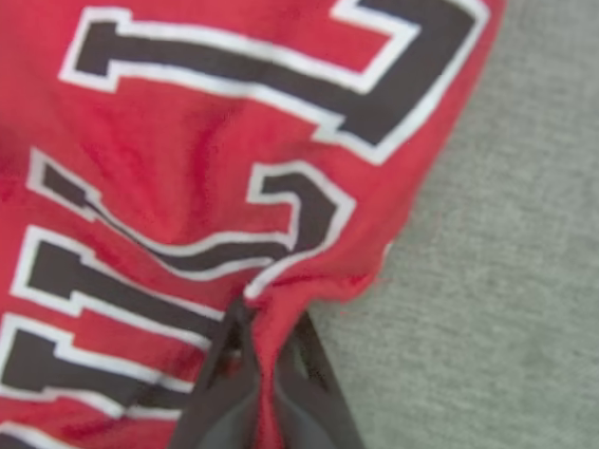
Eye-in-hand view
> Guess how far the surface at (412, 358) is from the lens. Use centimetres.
9.4
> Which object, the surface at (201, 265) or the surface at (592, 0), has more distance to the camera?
surface at (592, 0)
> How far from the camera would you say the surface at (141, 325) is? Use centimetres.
8.8
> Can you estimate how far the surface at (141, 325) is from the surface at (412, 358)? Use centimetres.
5.0
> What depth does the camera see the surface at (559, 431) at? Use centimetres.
9.3
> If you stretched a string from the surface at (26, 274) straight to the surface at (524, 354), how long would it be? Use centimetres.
9.2
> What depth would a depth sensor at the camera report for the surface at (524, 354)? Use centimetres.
9.5
